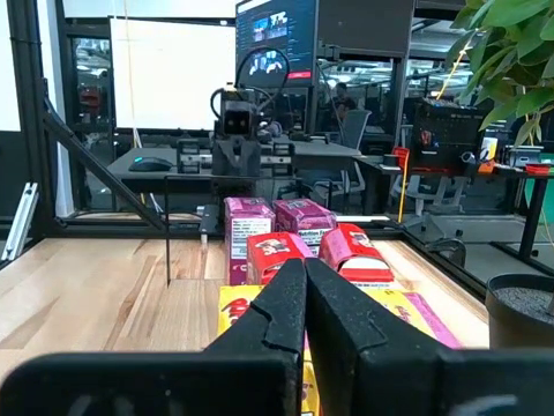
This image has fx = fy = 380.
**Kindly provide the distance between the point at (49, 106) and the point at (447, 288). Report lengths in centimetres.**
78.1 cm

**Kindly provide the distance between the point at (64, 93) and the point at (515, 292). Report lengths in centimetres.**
410.3 cm

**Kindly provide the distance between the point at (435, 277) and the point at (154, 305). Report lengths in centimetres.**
45.7 cm

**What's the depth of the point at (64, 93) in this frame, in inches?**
140.5 in

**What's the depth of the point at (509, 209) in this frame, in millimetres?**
4269 mm

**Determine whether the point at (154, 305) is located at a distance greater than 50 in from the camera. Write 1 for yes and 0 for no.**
0

